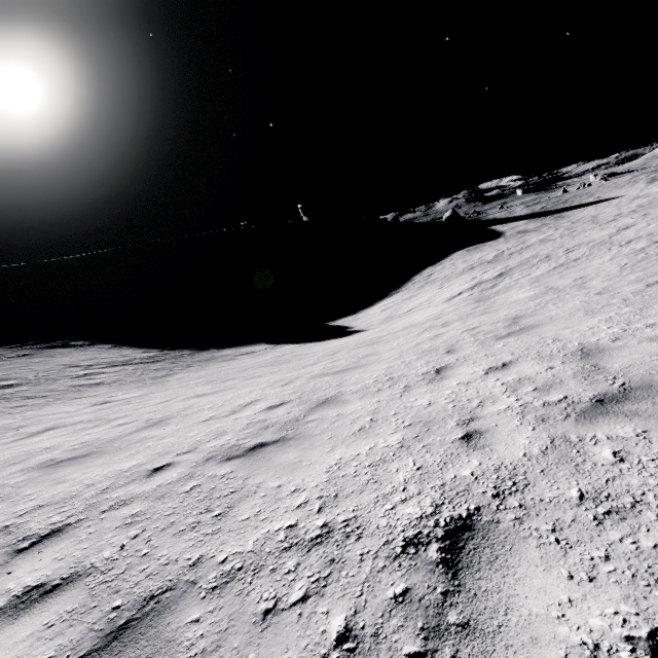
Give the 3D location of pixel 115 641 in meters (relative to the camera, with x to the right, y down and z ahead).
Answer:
(-1.33, 1.95, 2.05)

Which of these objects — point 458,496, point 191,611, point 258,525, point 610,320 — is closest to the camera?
point 191,611

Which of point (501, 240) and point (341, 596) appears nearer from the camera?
point (341, 596)

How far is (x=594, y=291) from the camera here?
9.00 m

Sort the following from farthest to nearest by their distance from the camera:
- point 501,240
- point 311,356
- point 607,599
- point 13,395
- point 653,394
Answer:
point 501,240
point 13,395
point 311,356
point 653,394
point 607,599

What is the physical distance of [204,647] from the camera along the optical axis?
1866 millimetres

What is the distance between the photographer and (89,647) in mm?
2051

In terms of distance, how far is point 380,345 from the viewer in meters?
11.4

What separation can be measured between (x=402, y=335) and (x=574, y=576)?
35.0 feet

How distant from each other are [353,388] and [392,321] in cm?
1326

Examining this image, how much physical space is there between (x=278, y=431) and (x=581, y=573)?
3.99 metres

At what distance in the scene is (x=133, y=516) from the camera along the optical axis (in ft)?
11.5

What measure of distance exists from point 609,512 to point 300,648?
6.51 feet

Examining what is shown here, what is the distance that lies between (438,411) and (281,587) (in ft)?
8.98

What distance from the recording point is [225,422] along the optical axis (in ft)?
20.6

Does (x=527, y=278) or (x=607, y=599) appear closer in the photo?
(x=607, y=599)

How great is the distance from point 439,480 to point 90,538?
3.42 metres

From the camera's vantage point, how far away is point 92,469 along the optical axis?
5328mm

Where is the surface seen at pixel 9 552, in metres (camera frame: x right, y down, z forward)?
(-3.23, 2.26, 3.33)

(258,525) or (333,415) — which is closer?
(258,525)

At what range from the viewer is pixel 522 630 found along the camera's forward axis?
1.54 meters

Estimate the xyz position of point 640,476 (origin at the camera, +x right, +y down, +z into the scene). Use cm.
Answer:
(213, 101, 225)

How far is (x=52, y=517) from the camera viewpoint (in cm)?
388
